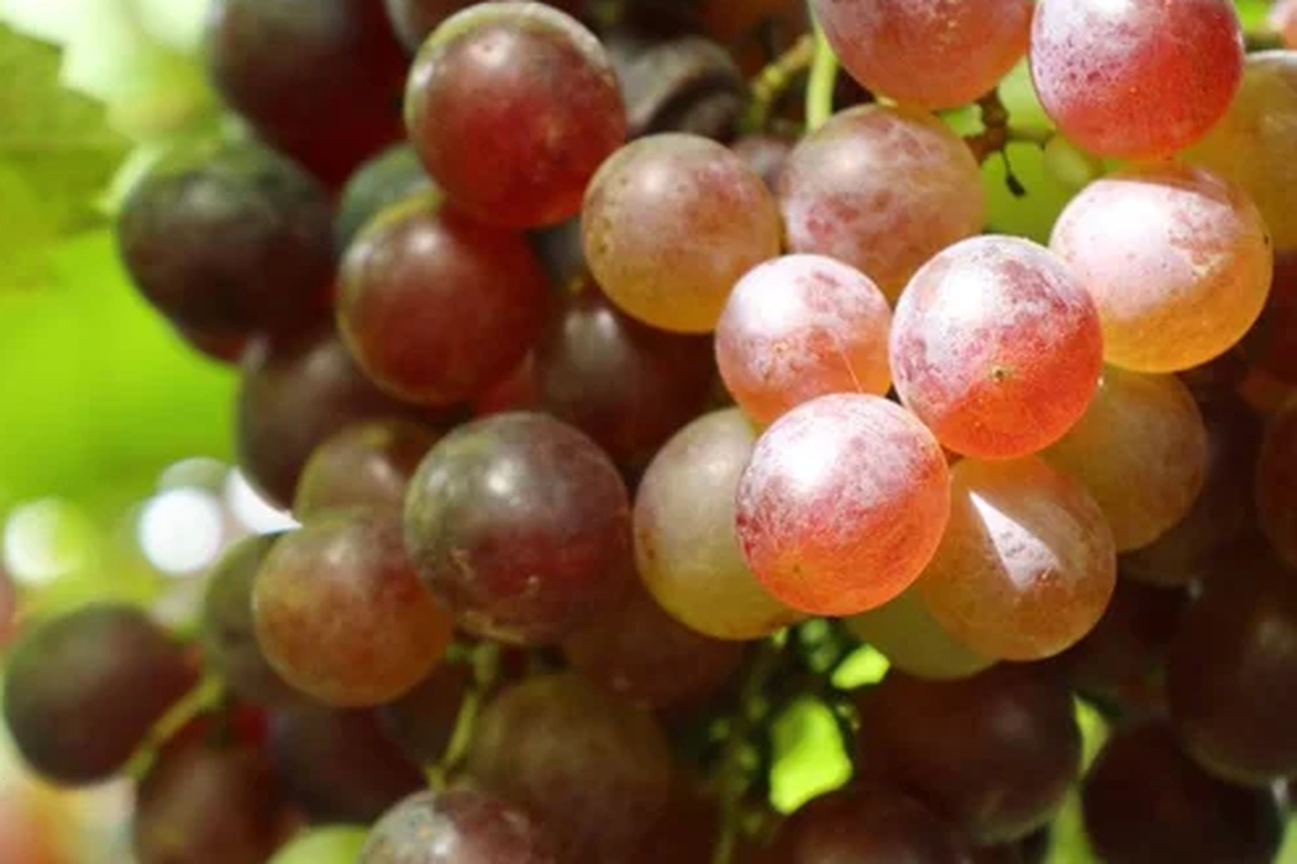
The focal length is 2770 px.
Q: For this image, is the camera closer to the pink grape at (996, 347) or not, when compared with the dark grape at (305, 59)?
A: Yep
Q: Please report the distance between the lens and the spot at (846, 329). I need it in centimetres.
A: Approximately 22.0 centimetres
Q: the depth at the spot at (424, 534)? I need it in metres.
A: Approximately 0.231 metres
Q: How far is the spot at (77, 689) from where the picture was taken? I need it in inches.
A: Approximately 11.0 inches
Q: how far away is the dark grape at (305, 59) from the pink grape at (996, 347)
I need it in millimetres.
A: Approximately 103 millimetres
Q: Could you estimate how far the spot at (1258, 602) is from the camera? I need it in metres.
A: Approximately 0.239 metres
